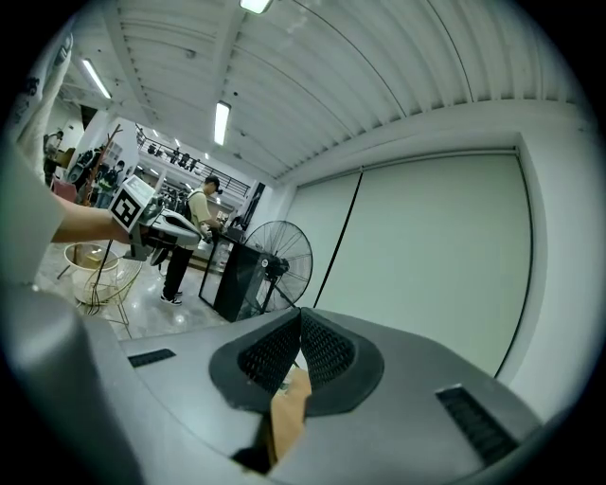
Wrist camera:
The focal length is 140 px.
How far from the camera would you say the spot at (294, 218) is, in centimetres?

The spot at (294, 218) sits about 283cm away.

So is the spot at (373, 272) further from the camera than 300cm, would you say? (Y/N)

N

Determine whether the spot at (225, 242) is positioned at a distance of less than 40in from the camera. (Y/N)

N

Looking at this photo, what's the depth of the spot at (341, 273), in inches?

Approximately 60in.

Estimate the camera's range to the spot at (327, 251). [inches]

Somewhere near 71in.

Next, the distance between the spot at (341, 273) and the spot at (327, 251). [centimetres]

roughly 38cm

